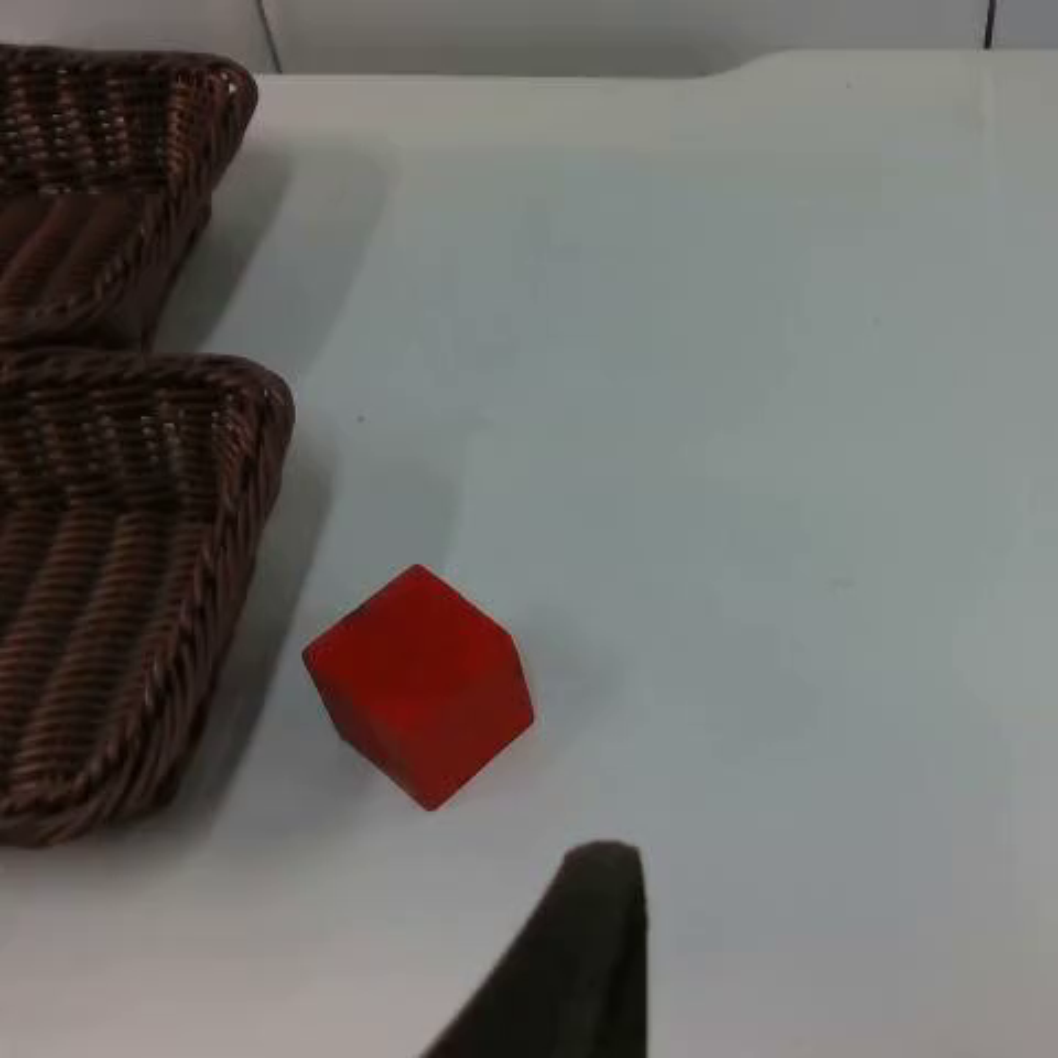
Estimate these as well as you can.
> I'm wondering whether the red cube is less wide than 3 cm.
no
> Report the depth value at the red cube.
41.3 cm
